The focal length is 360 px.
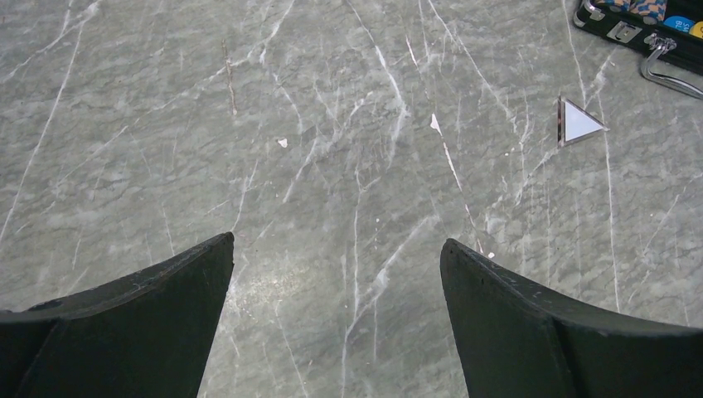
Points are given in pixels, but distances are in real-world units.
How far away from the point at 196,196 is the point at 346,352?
22.5 cm

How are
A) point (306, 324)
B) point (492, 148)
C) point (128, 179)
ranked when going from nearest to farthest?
1. point (306, 324)
2. point (128, 179)
3. point (492, 148)

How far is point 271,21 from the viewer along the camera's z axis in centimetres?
44.5

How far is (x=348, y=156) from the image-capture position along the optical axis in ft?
1.326

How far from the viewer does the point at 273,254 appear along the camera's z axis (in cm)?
37.0

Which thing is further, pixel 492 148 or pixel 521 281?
pixel 492 148

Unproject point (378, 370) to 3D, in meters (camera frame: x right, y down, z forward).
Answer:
(0.027, 0.165, 0.347)

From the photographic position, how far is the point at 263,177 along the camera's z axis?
0.391 metres

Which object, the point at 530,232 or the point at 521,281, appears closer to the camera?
the point at 521,281

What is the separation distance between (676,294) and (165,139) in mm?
586

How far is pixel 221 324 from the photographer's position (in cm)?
34.9

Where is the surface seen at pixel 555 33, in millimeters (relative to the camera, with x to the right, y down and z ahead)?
(271, -222, 470)

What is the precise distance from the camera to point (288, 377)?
340 mm

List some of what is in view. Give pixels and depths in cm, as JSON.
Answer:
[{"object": "bench", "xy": [348, 166], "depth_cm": 40.1}]

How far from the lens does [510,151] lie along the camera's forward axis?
41.9cm

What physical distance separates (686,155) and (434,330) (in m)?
0.383

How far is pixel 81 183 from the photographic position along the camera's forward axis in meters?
0.376

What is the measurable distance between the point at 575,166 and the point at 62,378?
48.3 cm
